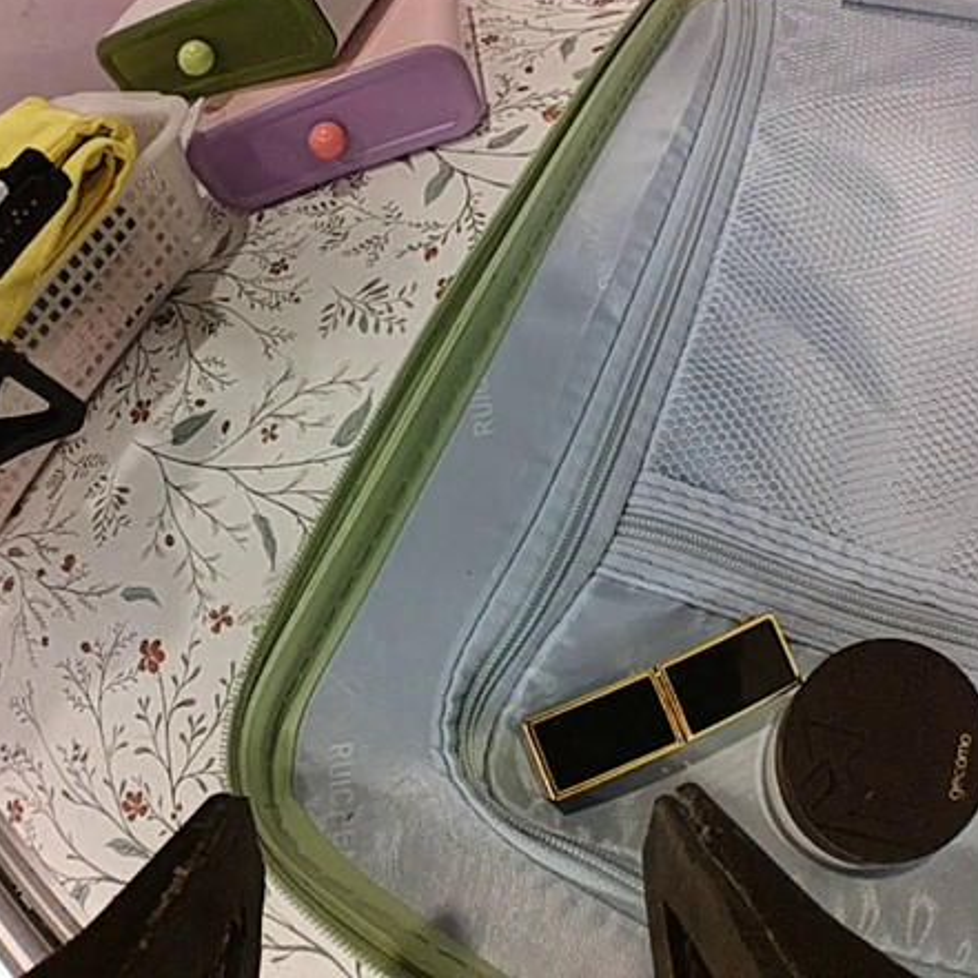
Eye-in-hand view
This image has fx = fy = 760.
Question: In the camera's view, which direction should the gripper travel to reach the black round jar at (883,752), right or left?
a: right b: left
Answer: a

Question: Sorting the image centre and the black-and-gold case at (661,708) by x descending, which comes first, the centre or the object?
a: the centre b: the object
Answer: b

